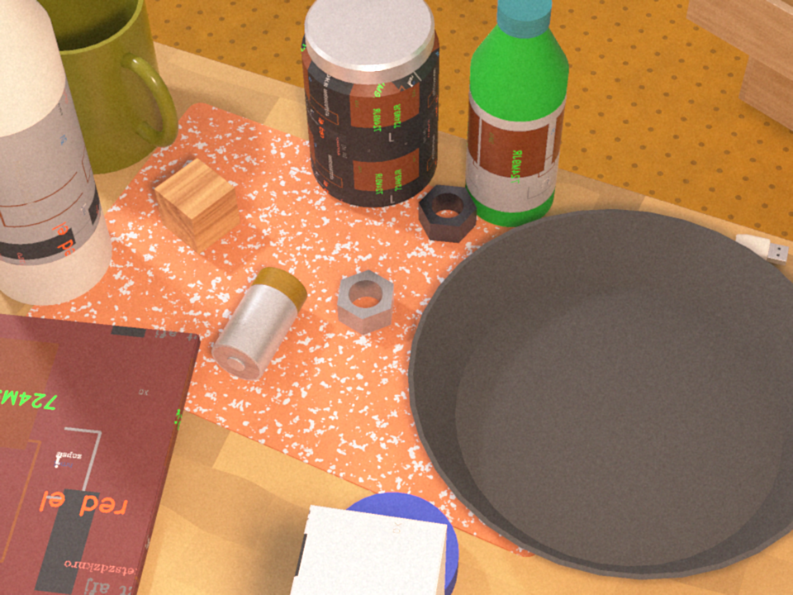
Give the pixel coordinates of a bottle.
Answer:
[515,116]

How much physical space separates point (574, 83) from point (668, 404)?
5.014ft

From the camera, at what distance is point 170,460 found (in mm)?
816

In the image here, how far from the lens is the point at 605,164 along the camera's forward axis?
2197 millimetres

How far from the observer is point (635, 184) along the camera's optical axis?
2173mm

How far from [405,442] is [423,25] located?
242 millimetres

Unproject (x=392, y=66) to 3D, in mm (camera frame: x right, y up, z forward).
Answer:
(-2, 132, 824)

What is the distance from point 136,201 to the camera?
93.0 centimetres

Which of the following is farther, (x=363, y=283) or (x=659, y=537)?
(x=363, y=283)

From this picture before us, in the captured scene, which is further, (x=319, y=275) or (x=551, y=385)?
(x=319, y=275)

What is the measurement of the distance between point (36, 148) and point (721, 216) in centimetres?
151.5

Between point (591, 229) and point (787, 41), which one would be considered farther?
point (787, 41)

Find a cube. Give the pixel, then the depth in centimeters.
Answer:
(197, 206), 88.1 centimeters

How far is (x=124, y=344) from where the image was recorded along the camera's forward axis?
0.85 m

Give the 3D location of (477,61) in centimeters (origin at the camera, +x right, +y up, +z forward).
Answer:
(4.7, 13.6, 83.1)

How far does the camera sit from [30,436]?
2.678ft

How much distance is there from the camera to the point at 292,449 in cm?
82.0

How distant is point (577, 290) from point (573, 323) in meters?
0.03

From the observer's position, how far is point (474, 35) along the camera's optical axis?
236.4 cm
